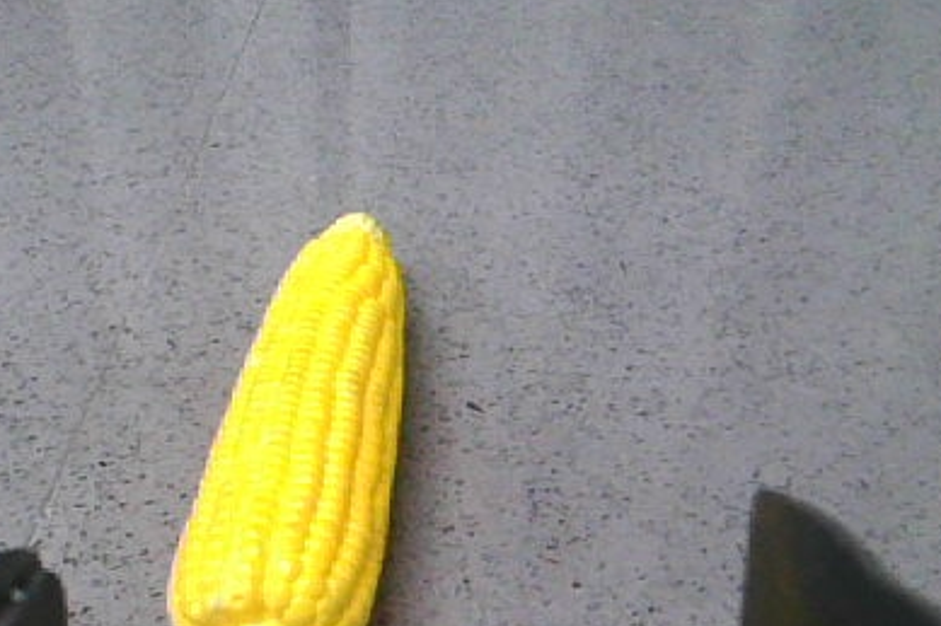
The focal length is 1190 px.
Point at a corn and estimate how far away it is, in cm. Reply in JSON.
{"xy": [281, 552], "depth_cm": 28.3}
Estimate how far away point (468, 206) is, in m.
0.477
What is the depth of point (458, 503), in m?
0.352
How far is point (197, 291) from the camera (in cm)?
42.9
